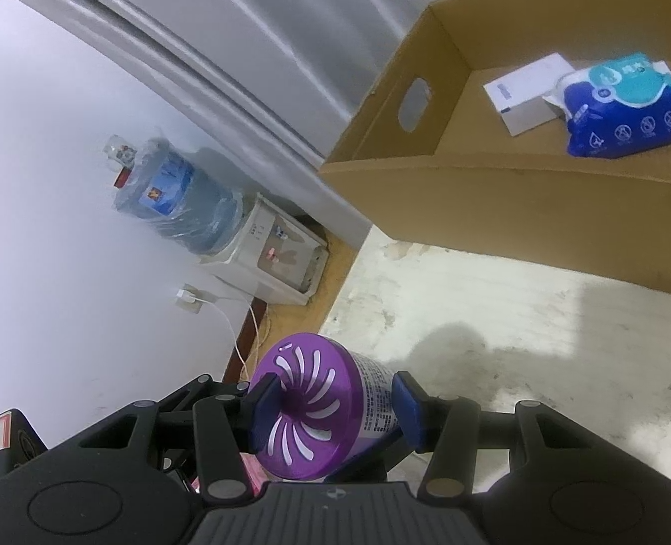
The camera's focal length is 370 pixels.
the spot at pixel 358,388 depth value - 4.7 inches
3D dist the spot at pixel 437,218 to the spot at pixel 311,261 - 41.8 inches
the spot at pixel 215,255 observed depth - 44.3 inches
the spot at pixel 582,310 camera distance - 8.2 inches
